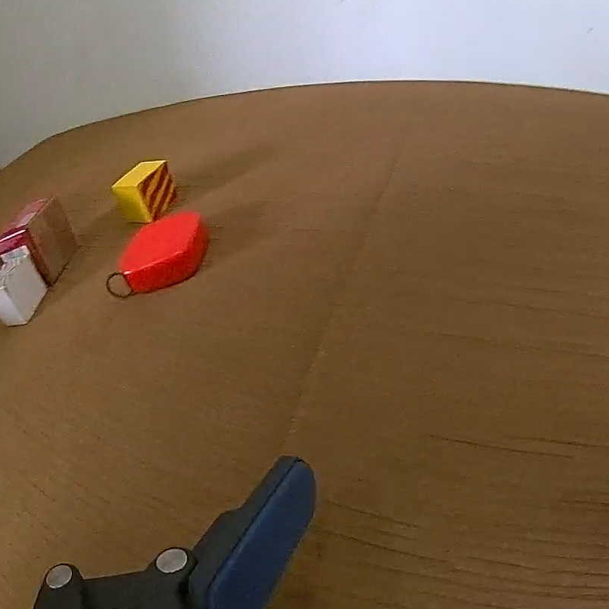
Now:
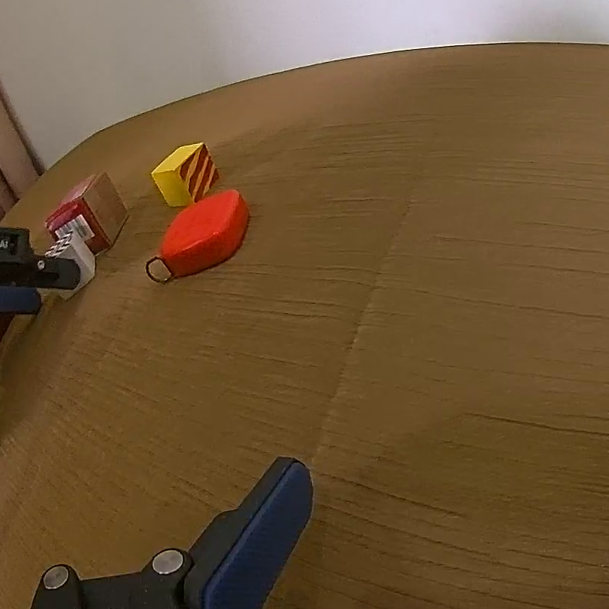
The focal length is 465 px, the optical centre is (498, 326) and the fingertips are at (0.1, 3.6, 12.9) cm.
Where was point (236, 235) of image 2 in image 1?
[196, 255]
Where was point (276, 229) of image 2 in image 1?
[235, 253]
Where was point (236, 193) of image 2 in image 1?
[196, 214]
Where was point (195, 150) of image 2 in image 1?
[157, 167]
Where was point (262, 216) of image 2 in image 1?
[221, 239]
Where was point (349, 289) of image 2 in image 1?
[307, 314]
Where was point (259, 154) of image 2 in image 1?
[217, 176]
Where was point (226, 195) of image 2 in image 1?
[186, 214]
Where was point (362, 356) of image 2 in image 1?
[322, 379]
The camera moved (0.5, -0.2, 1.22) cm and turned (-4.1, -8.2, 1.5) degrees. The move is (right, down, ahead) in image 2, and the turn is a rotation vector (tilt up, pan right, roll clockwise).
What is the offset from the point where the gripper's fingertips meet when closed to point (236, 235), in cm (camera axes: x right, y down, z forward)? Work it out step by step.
In image 1: (196, 255)
Lens distortion: too large to triangulate
Depth by eye ≈ 20.2 cm
Right of the camera ≈ -13.1 cm
Down from the camera ≈ -4.5 cm
From the fingertips = (right, down, depth) − fingertips = (-13.1, -4.5, 20.2) − (0.1, 3.6, 12.9) = (-13.2, -8.1, 7.3) cm
Between the fingers? no
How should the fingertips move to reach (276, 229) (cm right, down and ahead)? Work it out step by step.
In image 1: (235, 253)
Lens distortion: too large to triangulate
Depth by eye ≈ 21.0 cm
Right of the camera ≈ -11.1 cm
Down from the camera ≈ -4.8 cm
From the fingertips = (right, down, depth) − fingertips = (-11.1, -4.8, 21.0) − (0.1, 3.6, 12.9) = (-11.2, -8.4, 8.1) cm
Between the fingers? no
